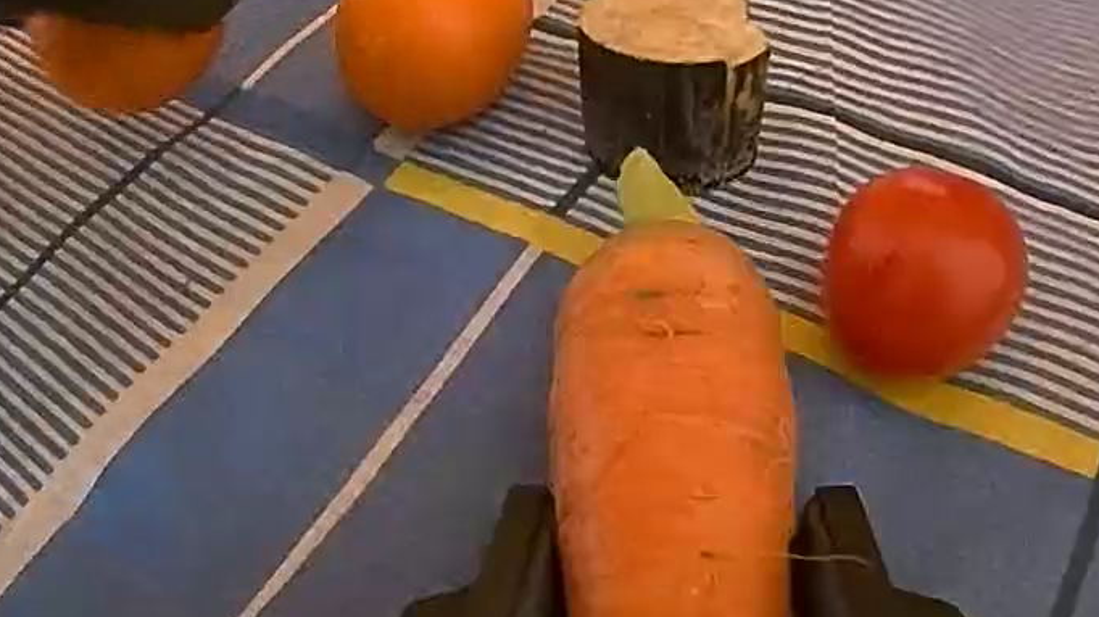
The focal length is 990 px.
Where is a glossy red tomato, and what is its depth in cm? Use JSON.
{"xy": [928, 244], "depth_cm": 12.7}
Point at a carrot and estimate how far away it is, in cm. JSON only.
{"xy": [669, 397], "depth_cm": 10.8}
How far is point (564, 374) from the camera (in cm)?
11.7
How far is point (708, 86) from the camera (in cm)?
15.2
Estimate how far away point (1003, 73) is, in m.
0.179
